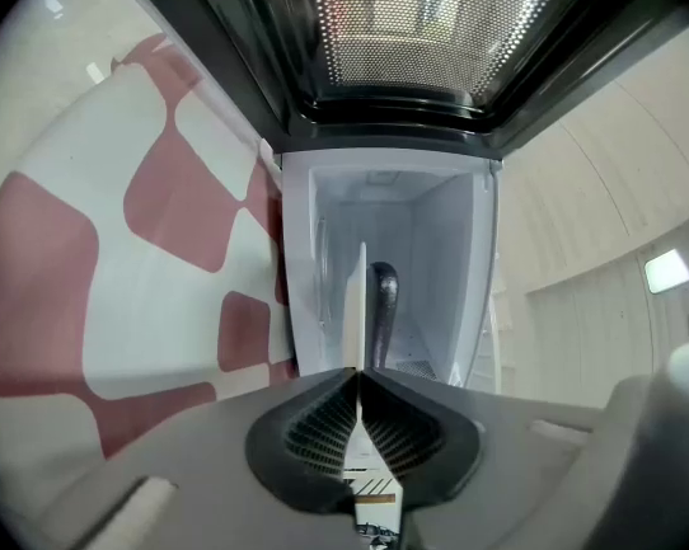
1. Tell me whether the eggplant located at <382, 311> is closer to the camera than the surface at <375, 197>.
1) No
2) Yes
2) Yes
2. Measured from the camera, is the surface at <279, 253> farther than the surface at <267, 357>?
1) Yes
2) No
1) Yes
3. Looking at this photo, is the surface at <225, 315> or the surface at <528, 271> farther from where the picture was taken?
1) the surface at <528, 271>
2) the surface at <225, 315>
1) the surface at <528, 271>
4. The surface at <308, 295> closer than 7 inches to the lens?
1) Yes
2) No
2) No
5. Quick check: how far is the surface at <478, 201> from the eggplant located at <382, 311>?
1) 3 inches
2) 11 inches
3) 6 inches
3) 6 inches
6. please estimate depth for the surface at <478, 201>
1) 3 inches
2) 7 inches
3) 2 inches
2) 7 inches
